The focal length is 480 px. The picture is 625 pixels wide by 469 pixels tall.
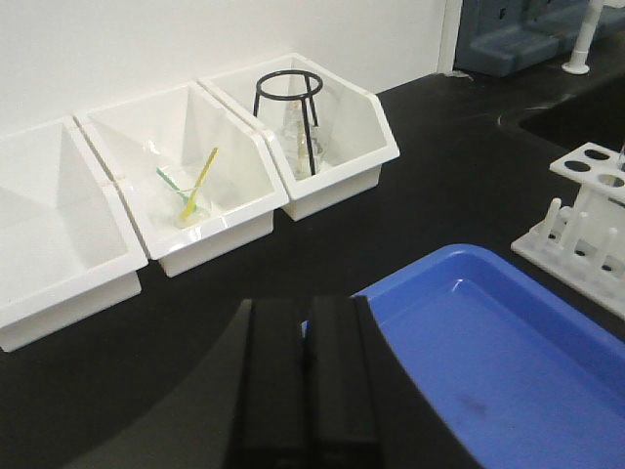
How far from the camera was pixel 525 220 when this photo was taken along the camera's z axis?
0.561 meters

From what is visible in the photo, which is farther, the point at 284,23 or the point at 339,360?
the point at 284,23

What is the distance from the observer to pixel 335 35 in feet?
2.421

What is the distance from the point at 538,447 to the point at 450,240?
0.233 m

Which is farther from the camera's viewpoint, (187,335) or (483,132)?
(483,132)

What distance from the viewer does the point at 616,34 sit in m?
0.987

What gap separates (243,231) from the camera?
53.1 centimetres

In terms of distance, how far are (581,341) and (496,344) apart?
2.63 inches

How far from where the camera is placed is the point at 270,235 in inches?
22.08

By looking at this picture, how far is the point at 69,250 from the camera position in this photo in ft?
1.809

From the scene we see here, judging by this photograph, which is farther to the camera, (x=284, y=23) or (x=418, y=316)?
(x=284, y=23)

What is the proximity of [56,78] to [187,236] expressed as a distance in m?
0.257

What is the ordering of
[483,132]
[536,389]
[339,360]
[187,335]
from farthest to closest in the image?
[483,132]
[187,335]
[536,389]
[339,360]

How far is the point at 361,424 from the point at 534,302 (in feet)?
1.360

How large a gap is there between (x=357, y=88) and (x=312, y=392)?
554 mm

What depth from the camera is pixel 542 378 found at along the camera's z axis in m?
0.402

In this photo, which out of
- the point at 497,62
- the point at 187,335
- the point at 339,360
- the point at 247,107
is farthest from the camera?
the point at 497,62

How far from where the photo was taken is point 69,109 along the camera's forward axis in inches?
22.78

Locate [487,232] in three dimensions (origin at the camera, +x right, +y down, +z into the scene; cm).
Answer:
(21.3, 2.2, 54.9)

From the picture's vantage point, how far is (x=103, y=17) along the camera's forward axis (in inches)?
21.52

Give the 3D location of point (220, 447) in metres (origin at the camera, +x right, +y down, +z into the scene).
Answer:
(-0.011, 0.032, 0.066)

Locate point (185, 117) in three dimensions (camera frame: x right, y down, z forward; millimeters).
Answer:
(-156, -128, 645)

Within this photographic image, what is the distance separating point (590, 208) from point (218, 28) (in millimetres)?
483
